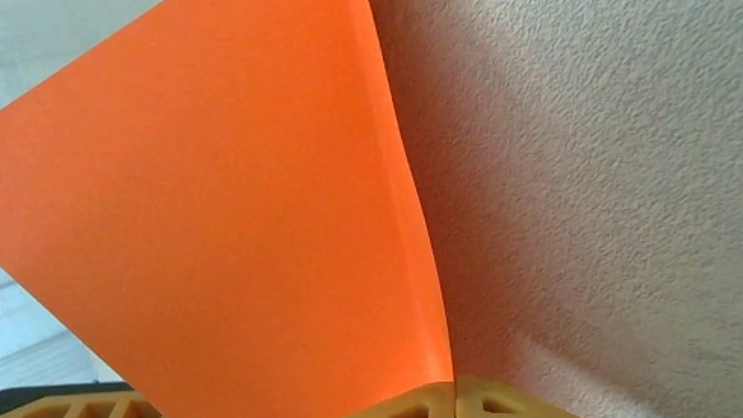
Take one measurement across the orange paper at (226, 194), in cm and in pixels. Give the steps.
True size ≈ 6.9 cm
Endpoints: (13, 276), (397, 129)
Apparent size = √((397 − 13)² + (276 − 129)²) = 411 px
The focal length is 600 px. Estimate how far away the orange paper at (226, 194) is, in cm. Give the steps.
Depth = focal length × true size ÷ apparent size = 600 × 6.9 ÷ 411 = 10.1 cm
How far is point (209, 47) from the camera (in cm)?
9.6
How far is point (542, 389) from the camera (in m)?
0.11
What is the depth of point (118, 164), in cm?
9.7
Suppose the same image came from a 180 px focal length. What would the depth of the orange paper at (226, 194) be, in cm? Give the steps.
Depth = focal length × true size ÷ apparent size = 180 × 6.9 ÷ 411 = 3.0 cm
